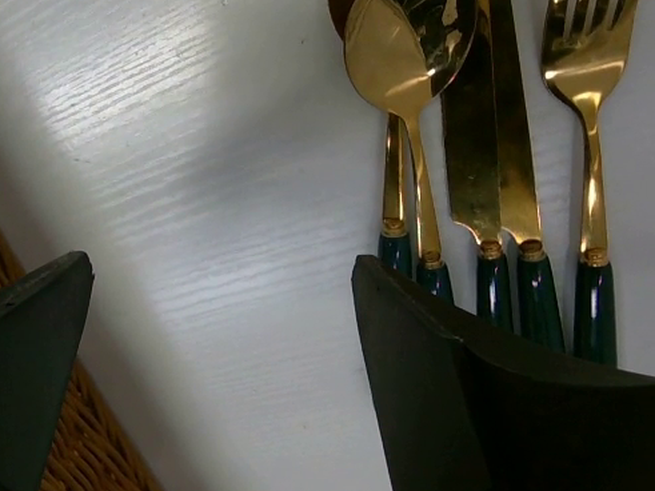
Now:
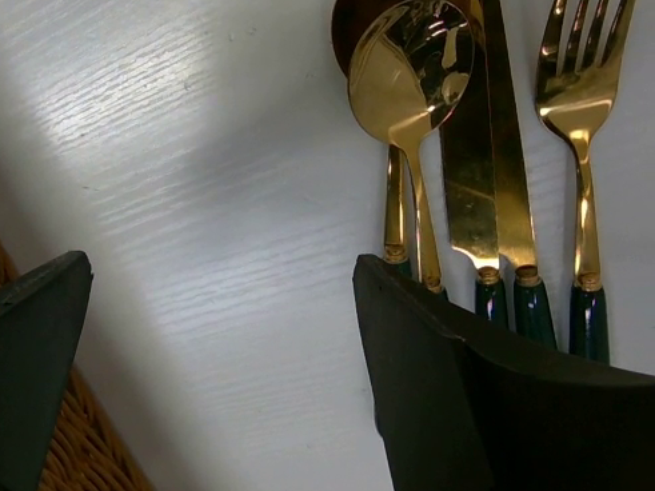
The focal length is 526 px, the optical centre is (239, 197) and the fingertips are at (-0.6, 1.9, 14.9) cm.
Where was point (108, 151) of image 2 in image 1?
[99, 121]
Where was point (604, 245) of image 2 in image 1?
[611, 219]
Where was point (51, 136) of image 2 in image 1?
[41, 107]
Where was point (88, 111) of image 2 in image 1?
[78, 80]
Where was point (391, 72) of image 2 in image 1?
[389, 30]
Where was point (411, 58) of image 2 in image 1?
[410, 15]
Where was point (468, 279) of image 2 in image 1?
[470, 254]
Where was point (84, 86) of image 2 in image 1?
[74, 54]
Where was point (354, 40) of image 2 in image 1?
[350, 0]
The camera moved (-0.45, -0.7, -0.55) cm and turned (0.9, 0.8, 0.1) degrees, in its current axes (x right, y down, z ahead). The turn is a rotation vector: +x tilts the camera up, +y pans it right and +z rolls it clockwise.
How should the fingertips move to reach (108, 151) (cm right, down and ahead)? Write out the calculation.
Match in image 1: (99, 121)
Lens distortion: small
Corrected for the turn = (99, 121) rotated by (-0.9, -0.8, -0.1) degrees = (91, 129)
Parallax in y = 129 − 151 = -22 px
Pixels from centre = 129 − 197 = -68 px
Depth = (focal length × move down − pixels from centre × move ahead) ÷ parallax = (526 × (-0.7) − (-68) × (-0.55)) ÷ (-22) = (-368.2 − 37.4) ÷ (-22) = -405.6 ÷ (-22) = 18.4 cm
Right of the camera = (x − centre x) × depth ÷ focal length = (108 − 239) × 18.4 ÷ 526 = -4.6 cm
Down from the camera = (y − centre y) × depth ÷ focal length = (151 − 197) × 18.4 ÷ 526 = -1.6 cm
Offset = (right, down, depth) − fingertips = (-4.6, -1.6, 18.4) − (-0.6, 1.9, 14.9) = (-4.0, -3.5, 3.5) cm
Between the fingers? no
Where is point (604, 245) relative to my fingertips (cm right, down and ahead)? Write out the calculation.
Match in image 1: (611, 219)
Lens distortion: small
Corrected for the turn = (611, 219) rotated by (-0.9, -0.8, -0.1) degrees = (600, 226)
Parallax in y = 226 − 245 = -19 px
Pixels from centre = 226 − 197 = 29 px
Depth = (focal length × move down − pixels from centre × move ahead) ÷ parallax = (526 × (-0.7) − 29 × (-0.55)) ÷ (-19) = (-368.2 − (-15.95)) ÷ (-19) = -352.25 ÷ (-19) = 18.5 cm
Right of the camera ≈ 13.0 cm
Down from the camera ≈ 1.7 cm
Offset = (right, down, depth) − fingertips = (13.0, 1.7, 18.5) − (-0.6, 1.9, 14.9) = (13.6, -0.2, 3.6) cm
Between the fingers? no
